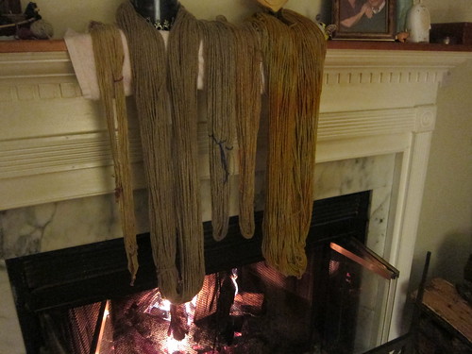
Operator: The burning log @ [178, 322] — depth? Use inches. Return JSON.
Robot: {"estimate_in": 75.5}
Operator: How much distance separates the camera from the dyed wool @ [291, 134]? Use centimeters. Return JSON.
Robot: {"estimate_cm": 145.6}
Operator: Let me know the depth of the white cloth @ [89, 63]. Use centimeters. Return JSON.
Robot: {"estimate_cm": 124.9}
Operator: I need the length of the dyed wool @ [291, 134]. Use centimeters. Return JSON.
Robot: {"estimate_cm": 65.7}
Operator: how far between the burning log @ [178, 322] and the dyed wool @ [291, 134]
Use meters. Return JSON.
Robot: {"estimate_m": 0.813}
